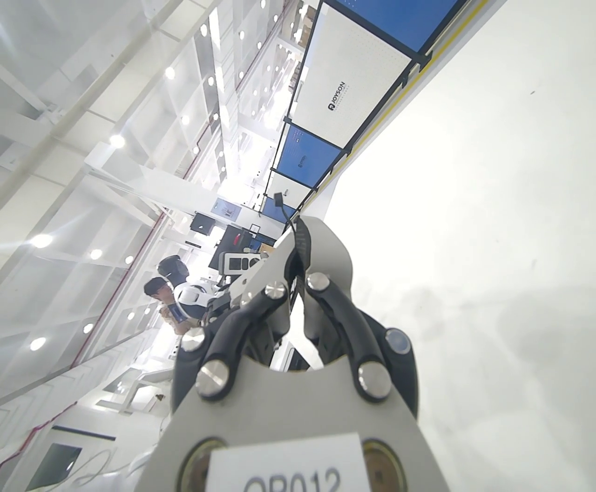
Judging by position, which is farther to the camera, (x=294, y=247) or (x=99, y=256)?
(x=99, y=256)

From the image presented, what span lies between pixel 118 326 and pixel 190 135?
4.624 m

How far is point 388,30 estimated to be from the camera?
5.713ft

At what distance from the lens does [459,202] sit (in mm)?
233

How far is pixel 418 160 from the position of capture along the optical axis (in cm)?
34.0

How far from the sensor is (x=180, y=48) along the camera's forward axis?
3502 mm

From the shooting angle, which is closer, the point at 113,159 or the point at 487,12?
the point at 487,12

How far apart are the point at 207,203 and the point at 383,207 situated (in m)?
4.254

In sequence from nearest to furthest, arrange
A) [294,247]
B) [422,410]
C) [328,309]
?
[328,309], [294,247], [422,410]

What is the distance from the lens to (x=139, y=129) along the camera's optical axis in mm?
3641

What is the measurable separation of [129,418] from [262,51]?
8.486 m

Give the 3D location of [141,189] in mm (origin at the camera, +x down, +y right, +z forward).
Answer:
(-739, -2985, 3668)

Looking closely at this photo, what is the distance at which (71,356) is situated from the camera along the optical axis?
403.1cm

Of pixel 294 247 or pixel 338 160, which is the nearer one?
pixel 294 247

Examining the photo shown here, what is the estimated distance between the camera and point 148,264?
4807mm

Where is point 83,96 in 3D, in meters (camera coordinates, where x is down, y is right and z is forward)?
(-1.862, -3.116, 2.829)

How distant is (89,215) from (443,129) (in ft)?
16.557

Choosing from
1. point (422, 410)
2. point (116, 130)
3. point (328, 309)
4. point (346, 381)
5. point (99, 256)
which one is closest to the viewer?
point (346, 381)

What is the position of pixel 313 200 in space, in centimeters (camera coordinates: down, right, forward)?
(-59.4, 5.4, 394.8)

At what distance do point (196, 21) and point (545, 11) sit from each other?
5158mm

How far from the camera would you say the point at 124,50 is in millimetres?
3097

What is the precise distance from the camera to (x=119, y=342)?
4867mm

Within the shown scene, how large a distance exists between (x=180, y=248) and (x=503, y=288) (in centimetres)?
595.2
